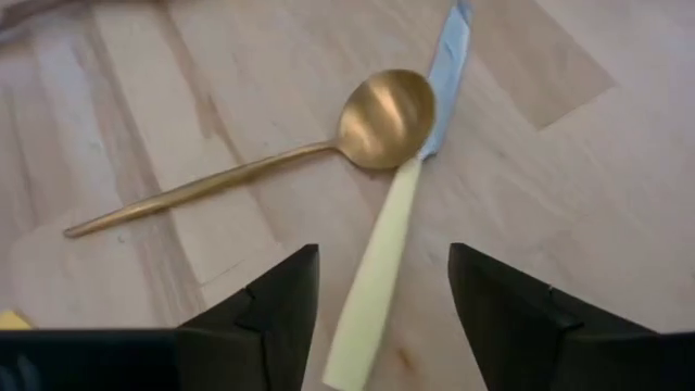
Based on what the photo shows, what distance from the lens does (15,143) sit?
0.761 ft

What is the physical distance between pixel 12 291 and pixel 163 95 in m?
0.143

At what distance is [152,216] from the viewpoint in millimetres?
200

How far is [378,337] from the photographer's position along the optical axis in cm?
15.8

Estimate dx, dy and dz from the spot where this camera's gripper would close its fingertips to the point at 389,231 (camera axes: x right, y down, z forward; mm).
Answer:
(8, -2, 61)

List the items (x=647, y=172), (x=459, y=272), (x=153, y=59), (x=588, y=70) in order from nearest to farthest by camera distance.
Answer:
(x=459, y=272), (x=647, y=172), (x=588, y=70), (x=153, y=59)

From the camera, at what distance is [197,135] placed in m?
0.213

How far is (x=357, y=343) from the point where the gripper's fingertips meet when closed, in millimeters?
67

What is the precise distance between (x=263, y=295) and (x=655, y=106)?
0.701 feet

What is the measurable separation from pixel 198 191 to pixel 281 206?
0.169 feet

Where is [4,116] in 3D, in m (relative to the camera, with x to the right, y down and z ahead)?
(-0.239, -0.056, 0.241)

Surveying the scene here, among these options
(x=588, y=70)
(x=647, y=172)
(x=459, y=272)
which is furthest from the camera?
(x=588, y=70)

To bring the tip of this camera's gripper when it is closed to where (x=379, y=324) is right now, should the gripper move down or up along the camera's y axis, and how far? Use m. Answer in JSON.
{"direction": "down", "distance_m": 0.039}

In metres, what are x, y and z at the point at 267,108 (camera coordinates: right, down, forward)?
(-0.050, -0.054, 0.211)

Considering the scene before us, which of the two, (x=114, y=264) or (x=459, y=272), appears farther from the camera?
(x=114, y=264)

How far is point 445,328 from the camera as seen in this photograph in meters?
0.161

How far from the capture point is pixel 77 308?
19.0cm

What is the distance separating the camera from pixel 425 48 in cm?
20.8

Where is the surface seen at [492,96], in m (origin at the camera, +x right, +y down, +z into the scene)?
(0.078, -0.056, 0.192)

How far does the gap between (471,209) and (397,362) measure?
81 millimetres

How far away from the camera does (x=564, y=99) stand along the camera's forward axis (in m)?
0.185

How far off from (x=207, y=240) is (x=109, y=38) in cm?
17.7

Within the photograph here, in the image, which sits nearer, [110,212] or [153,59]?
[110,212]

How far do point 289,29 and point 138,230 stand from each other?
0.154m

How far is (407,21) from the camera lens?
0.215 metres

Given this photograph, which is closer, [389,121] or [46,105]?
[389,121]

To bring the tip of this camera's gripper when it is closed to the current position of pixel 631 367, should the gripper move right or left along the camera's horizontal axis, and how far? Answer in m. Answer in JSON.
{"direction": "right", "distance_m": 0.026}
